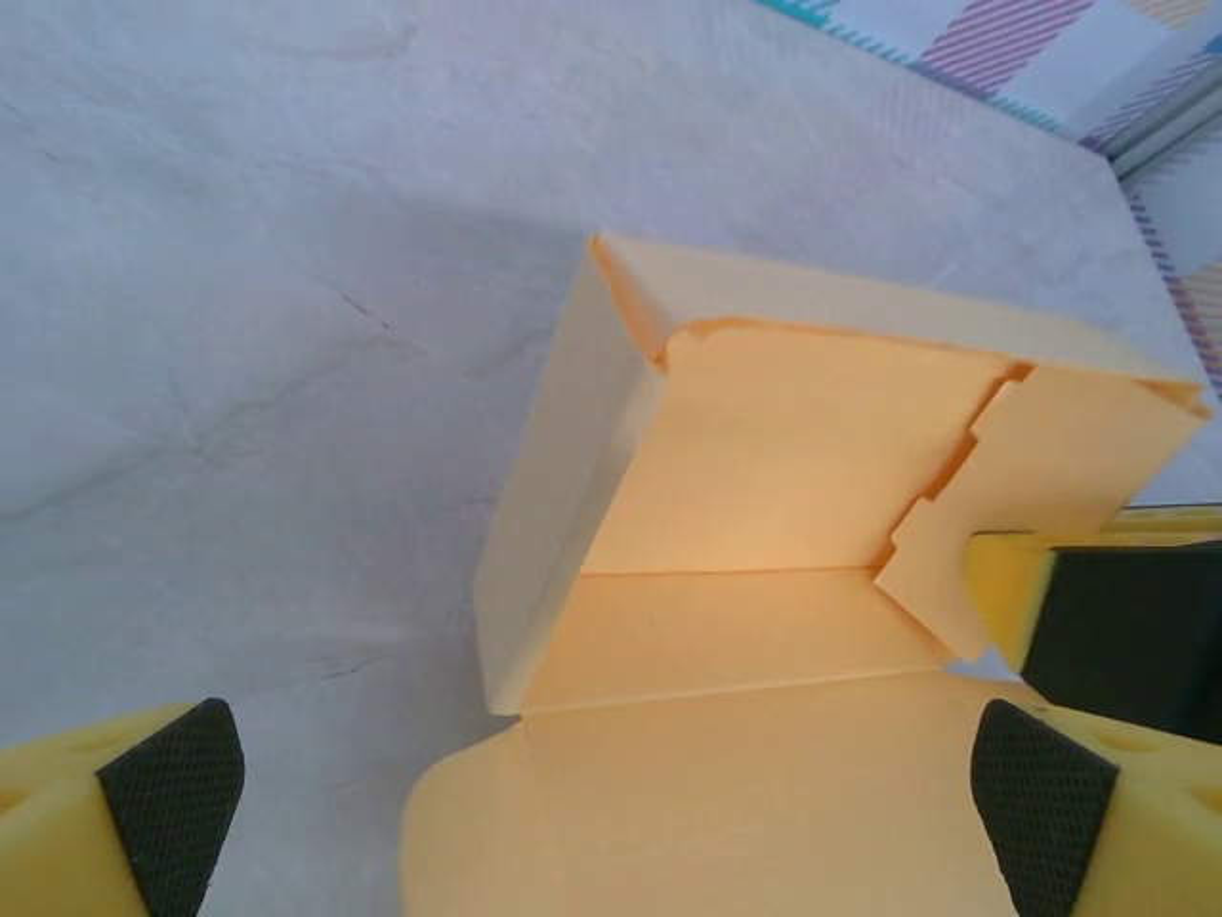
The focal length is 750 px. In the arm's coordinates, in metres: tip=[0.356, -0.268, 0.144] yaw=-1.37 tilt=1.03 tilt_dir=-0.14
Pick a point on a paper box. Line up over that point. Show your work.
Paper box: at (722, 606)
Going straight down, the gripper lands at: (370, 802)
Gap right in the picture ≈ 0.085 m
Gap up in the picture ≈ 0.051 m
Picture right, in the arm's axes = (cos(yaw), sin(yaw)) = (cos(-1.37), sin(-1.37)) = (0.199, -0.980)
Picture up, in the arm's axes = (-sin(yaw), cos(yaw)) = (0.980, 0.199)
Move = gap right · picture right + gap up · picture up = 0.085 · (0.199, -0.980) + 0.051 · (0.980, 0.199) = (0.067, -0.073) m
New position = tip + move = (0.356, -0.268) + (0.067, -0.073) = (0.423, -0.341) m
Distance to move = √(0.067² + (-0.073)²) = 0.099 m
Already lined up (within 0.02 m)? 0.099 ≥ 0.02, so no
